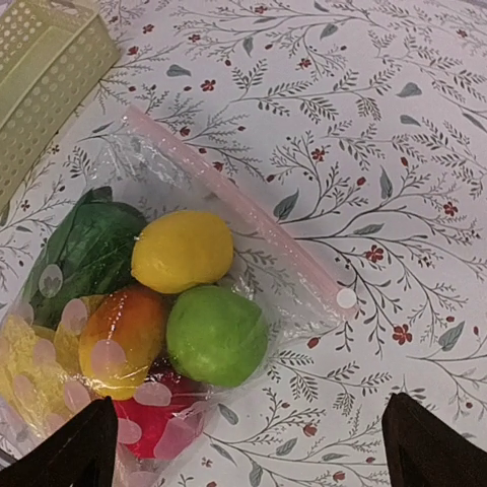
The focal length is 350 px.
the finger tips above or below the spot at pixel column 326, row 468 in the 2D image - Above.
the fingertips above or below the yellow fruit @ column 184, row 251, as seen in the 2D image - Below.
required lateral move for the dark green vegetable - Left.
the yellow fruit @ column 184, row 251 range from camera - 24cm.
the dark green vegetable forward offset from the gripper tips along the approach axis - 16cm.
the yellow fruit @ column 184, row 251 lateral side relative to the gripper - Left.
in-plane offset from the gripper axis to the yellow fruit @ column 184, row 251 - Left: 4cm, down: 2cm.
